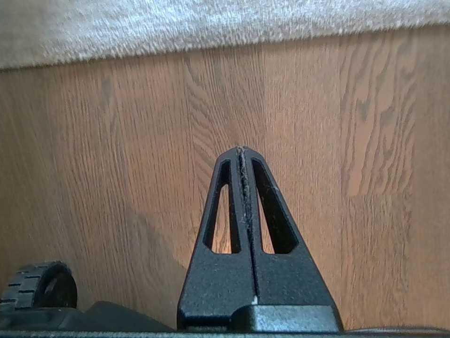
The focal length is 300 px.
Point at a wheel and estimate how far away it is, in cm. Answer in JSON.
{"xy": [42, 285], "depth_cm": 47.7}
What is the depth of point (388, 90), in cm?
49.0
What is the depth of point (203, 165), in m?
0.52
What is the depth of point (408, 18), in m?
0.46
